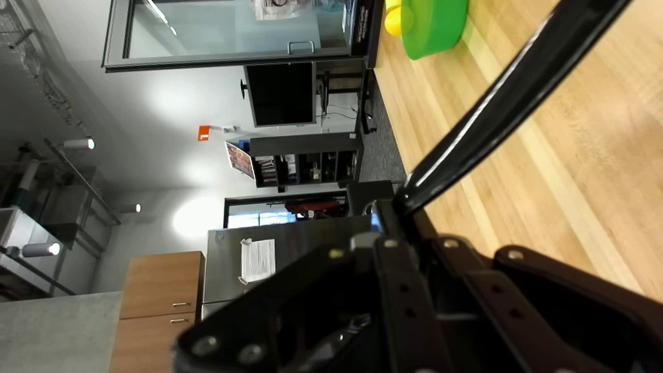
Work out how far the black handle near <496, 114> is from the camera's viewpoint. The camera is 11cm from the black handle near <496, 114>.
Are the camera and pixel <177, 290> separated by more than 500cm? no
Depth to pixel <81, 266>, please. 455cm from the camera.
